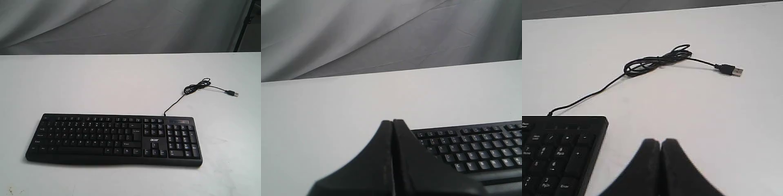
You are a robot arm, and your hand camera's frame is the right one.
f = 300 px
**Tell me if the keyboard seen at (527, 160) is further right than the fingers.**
no

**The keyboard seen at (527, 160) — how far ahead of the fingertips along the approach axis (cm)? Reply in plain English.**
The keyboard seen at (527, 160): 18.0 cm.

